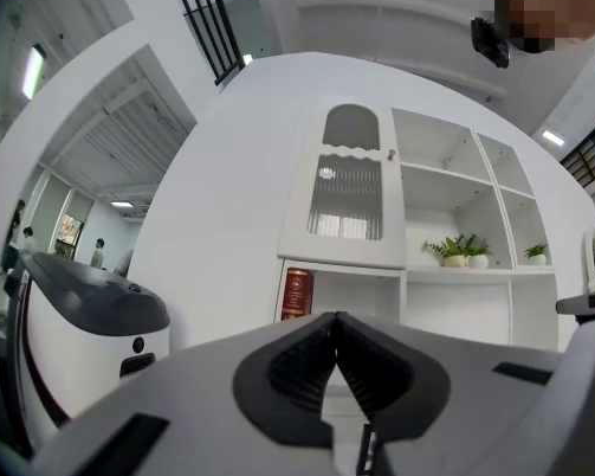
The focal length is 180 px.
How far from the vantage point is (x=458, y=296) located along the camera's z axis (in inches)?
21.00

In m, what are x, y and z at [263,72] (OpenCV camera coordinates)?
(-0.438, -1.709, 1.469)

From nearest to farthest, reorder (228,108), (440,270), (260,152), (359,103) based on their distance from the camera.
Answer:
(440,270), (359,103), (260,152), (228,108)

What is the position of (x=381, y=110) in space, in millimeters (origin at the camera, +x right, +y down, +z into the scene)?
(292, -470, 515)

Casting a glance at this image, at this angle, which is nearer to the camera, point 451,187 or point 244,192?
point 451,187

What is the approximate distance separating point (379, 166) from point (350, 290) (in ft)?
1.44

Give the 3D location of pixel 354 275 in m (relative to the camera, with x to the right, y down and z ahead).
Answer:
(0.129, 0.088, 0.396)

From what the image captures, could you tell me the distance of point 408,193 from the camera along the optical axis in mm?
564

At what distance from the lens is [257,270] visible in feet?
2.48

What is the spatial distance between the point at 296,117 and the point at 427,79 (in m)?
1.39

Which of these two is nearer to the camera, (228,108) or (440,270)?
(440,270)

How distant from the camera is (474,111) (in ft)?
2.66

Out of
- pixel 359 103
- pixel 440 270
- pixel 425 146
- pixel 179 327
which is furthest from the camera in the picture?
pixel 179 327

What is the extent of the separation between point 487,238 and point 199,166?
1.54 m

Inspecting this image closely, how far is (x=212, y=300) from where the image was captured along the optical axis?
75.8cm

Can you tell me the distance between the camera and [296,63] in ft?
4.74

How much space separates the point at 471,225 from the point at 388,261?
0.50m

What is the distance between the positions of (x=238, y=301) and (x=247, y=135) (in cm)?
99.6

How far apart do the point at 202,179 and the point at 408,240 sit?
3.779ft

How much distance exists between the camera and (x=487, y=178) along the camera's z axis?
400mm

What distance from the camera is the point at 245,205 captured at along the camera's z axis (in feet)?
2.89

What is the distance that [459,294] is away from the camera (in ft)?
1.75

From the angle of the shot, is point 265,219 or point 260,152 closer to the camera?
point 265,219
